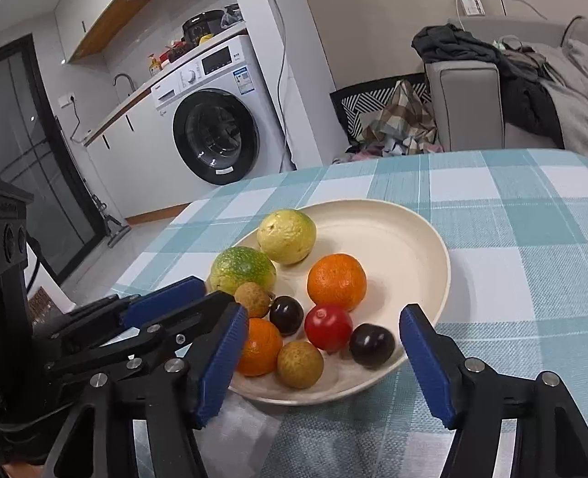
Tell me the distance from the camera to the cream plate at (x=402, y=235). Measure in meters. Digits only.
=> 0.218
Tell me the distance from the camera to the surface at (x=264, y=26). Measure in meters. Digits only.
=> 0.856
Which sits further from the lens, the washing machine at (x=215, y=138) or the red tomato at (x=327, y=327)?
=> washing machine
Does the camera see the surface at (x=278, y=324) from a shorter distance than the surface at (x=371, y=442)?
=> Nope.
What's the straight distance from the cream plate at (x=402, y=235) over to the washing machine at (x=215, y=138)? Measure in meters. Digits only.
=> 1.383
Is the distance from the camera to the surface at (x=163, y=98) smaller than the distance from the camera to the surface at (x=423, y=242)?
=> Nope.
Which sits further from the lens, the surface at (x=98, y=239) or the surface at (x=178, y=158)?
=> surface at (x=98, y=239)
